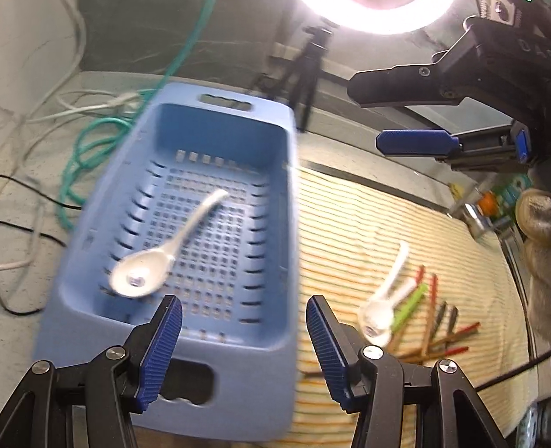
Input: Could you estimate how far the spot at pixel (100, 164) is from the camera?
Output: Depth: 30.3 cm.
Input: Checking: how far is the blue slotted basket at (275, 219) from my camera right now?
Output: It's about 28.1 cm away.
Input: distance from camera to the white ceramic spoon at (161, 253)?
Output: Approximately 24.4 cm.
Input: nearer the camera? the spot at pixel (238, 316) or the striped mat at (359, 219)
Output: Going with the spot at pixel (238, 316).
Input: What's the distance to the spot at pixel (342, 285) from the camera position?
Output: 27.2 cm, roughly.
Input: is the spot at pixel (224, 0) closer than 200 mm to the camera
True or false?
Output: False
